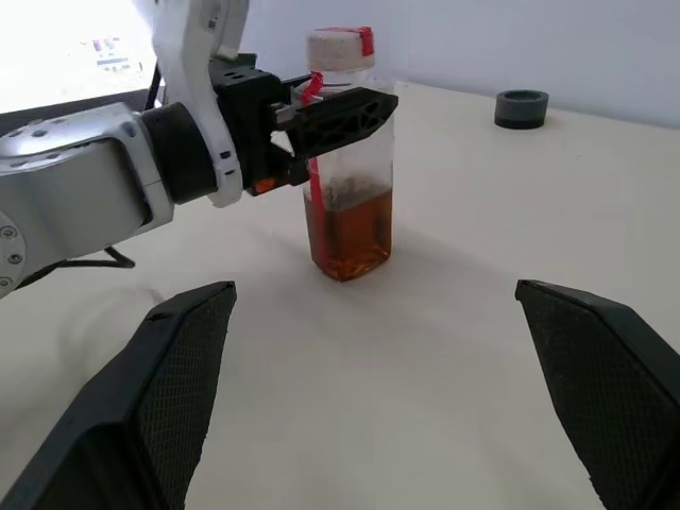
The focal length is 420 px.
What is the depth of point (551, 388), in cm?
8.8
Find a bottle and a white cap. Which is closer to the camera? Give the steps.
Bottle: pixel (347, 190), depth ≈ 25.8 cm
White cap: pixel (336, 50), depth ≈ 21.0 cm
Comparison: 21.0 < 25.8
Closer to the camera: white cap
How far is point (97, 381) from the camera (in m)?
0.062
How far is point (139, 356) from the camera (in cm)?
6.6
